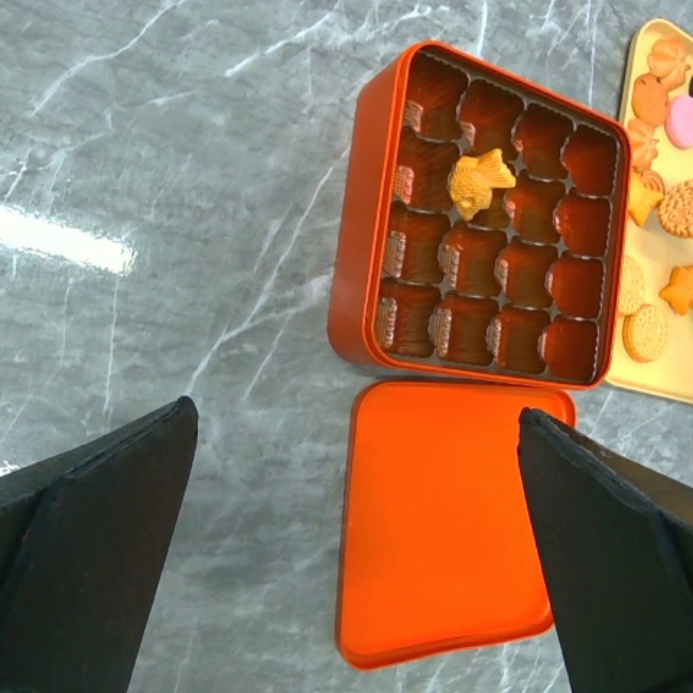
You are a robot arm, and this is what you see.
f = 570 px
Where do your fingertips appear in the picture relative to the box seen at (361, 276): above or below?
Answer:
below
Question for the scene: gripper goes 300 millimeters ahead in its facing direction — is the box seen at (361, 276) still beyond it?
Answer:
no
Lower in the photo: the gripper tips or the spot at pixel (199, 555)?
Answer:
the spot at pixel (199, 555)
